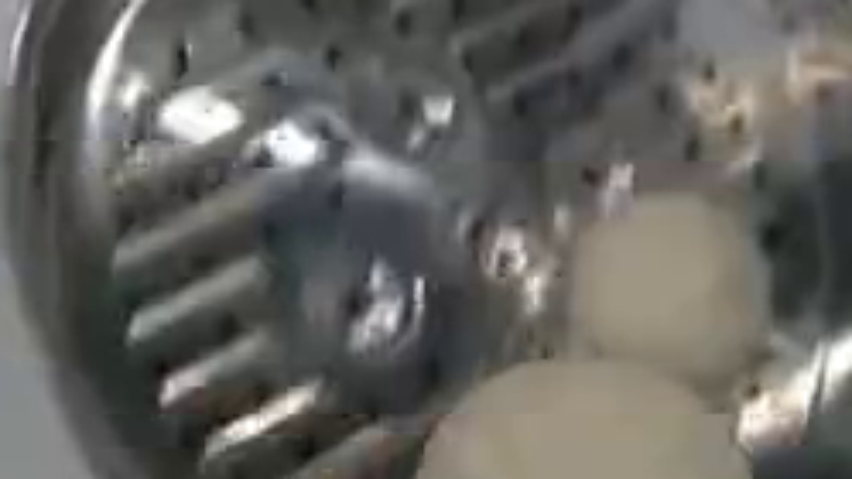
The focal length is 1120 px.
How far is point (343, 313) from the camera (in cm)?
37.7
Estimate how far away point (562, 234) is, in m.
0.408
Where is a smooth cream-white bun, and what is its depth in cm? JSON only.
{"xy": [665, 302], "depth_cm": 37.1}
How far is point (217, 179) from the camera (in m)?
0.373
